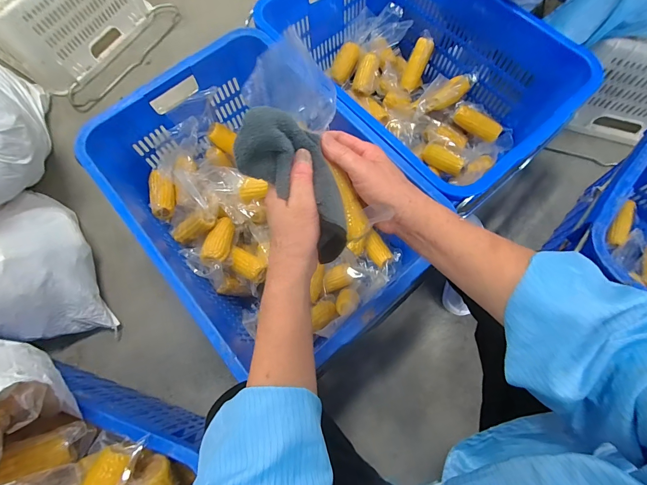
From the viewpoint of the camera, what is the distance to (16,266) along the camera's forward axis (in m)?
0.665

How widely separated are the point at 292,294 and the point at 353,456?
237mm

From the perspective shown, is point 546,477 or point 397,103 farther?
point 397,103

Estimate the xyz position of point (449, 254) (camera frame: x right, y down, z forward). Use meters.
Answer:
(0.121, 0.012, 0.322)

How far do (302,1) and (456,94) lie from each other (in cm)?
41.3

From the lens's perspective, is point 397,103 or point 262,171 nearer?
point 262,171

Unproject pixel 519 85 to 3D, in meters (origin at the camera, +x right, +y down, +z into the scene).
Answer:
(0.448, -0.358, 0.765)

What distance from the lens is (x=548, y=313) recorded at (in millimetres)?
278

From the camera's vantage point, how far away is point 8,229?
684mm

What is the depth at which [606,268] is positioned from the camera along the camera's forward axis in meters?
0.504

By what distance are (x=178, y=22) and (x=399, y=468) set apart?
1360 mm

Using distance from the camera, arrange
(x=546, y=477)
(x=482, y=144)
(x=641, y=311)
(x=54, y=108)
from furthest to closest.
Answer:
(x=54, y=108) → (x=482, y=144) → (x=641, y=311) → (x=546, y=477)

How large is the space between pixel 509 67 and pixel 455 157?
0.228 meters

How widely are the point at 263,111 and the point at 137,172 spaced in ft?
1.653

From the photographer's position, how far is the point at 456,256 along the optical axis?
31.9 cm

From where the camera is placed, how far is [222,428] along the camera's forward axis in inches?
12.11

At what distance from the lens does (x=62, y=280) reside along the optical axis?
70.6cm

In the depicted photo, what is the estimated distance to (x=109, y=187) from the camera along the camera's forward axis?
1.880 feet

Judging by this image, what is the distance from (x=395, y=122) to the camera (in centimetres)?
83.9

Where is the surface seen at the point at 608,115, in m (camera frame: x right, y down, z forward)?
(0.744, -0.332, 0.875)

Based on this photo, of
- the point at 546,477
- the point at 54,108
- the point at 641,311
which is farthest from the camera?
the point at 54,108

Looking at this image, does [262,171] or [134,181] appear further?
[134,181]

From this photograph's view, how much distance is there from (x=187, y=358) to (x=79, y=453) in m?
0.319
